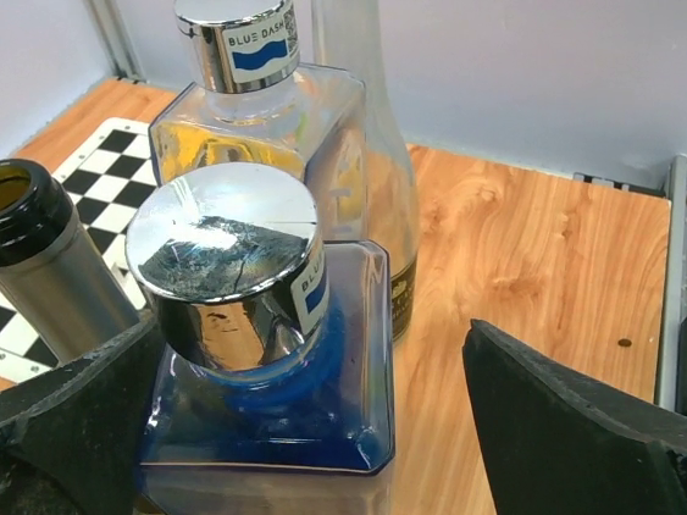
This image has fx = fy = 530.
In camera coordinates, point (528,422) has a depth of 4 inches.
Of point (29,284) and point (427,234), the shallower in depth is point (29,284).
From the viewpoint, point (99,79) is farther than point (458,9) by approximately 8 inches.
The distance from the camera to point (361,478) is 4 inches.
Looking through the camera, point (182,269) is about 3 inches away.
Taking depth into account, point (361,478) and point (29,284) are 4 inches apart.
